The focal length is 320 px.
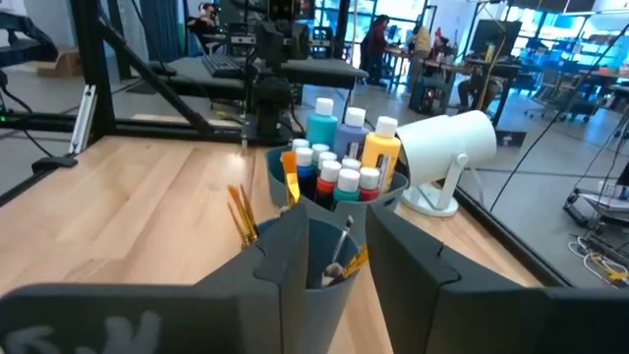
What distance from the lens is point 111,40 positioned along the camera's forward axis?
62.2 cm

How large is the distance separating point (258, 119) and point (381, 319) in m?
0.541

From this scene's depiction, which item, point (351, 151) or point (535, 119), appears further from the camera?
point (535, 119)

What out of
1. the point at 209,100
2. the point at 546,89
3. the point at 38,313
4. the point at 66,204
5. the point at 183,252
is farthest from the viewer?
the point at 546,89

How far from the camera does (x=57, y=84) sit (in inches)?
158.44

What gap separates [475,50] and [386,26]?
1242 millimetres

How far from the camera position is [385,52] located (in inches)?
183.90

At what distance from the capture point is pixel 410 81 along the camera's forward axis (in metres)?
4.711

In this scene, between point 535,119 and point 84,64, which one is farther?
point 535,119

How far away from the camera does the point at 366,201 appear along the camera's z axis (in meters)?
0.425

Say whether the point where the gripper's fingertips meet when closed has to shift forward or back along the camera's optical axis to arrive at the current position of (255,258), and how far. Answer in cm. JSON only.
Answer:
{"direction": "back", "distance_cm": 4.1}

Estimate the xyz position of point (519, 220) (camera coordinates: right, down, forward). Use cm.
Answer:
(156.7, 31.2, 238.0)

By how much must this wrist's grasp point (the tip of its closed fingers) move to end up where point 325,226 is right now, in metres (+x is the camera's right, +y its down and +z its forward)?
(0.001, 0.020, 0.149)

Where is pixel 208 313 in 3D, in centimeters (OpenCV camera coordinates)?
(-1.1, 1.4, 3.3)

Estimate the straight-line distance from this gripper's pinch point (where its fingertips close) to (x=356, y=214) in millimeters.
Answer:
303

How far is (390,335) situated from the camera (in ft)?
0.274

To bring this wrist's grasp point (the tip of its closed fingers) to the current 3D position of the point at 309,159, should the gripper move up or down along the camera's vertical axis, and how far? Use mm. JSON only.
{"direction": "up", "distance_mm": 47}

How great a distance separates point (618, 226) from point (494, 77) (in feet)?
7.779

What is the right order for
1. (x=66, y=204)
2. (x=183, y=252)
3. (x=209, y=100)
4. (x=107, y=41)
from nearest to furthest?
(x=183, y=252) → (x=66, y=204) → (x=107, y=41) → (x=209, y=100)

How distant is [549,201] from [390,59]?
2.936 metres

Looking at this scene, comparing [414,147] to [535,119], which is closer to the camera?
[414,147]

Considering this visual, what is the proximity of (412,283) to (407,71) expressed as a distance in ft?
16.799

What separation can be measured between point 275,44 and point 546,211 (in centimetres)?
284.2

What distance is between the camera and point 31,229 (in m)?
0.393

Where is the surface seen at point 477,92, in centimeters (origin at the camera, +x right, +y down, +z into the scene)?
(216.9, -113.2, 414.3)

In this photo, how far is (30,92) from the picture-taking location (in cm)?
355.1

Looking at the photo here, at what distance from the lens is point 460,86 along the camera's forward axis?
434.6 centimetres
